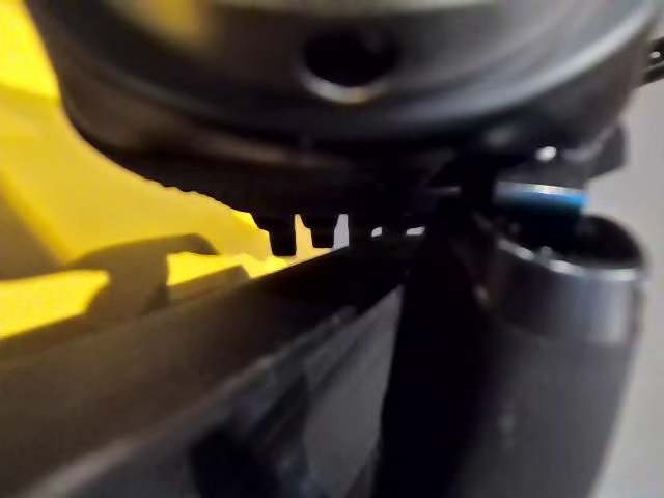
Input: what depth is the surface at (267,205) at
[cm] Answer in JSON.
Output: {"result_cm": 8.2}
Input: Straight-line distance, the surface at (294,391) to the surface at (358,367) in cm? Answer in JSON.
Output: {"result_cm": 2.3}
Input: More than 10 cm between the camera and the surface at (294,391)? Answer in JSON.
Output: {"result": false}
